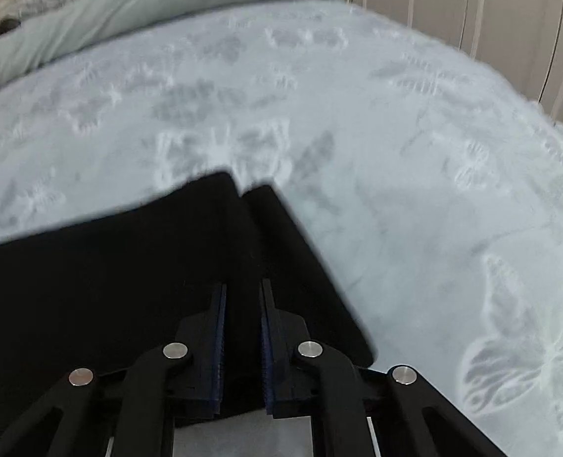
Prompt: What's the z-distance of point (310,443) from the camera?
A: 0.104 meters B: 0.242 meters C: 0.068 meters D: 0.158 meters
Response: A

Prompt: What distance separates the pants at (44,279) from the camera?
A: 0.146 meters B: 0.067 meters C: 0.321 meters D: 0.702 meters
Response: A

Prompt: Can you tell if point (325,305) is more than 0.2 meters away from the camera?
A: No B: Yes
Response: A

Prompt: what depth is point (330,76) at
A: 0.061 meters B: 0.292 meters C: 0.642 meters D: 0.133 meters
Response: B

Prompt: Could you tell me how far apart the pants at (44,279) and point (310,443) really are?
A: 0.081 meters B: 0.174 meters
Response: B

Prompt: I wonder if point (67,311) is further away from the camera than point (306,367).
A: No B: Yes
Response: B

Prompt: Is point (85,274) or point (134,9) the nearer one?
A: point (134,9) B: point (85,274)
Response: B

